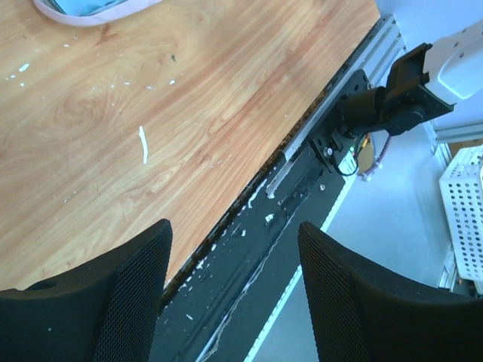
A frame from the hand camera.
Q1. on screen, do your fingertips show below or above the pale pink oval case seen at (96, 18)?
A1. Below.

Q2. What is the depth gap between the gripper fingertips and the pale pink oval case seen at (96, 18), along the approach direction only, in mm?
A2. 192 millimetres.

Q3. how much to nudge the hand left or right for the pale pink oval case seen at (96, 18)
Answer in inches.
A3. Left by 4.6 inches.

